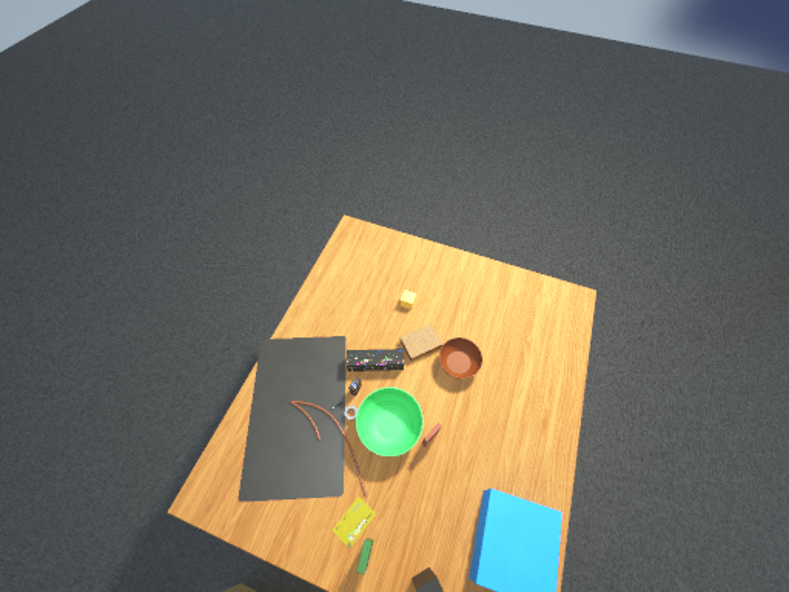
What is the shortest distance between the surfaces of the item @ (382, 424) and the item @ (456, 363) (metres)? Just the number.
0.114

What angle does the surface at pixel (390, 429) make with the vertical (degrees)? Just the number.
90

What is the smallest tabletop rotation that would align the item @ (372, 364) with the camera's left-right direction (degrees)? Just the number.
2

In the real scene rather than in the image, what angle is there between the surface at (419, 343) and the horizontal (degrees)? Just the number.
1

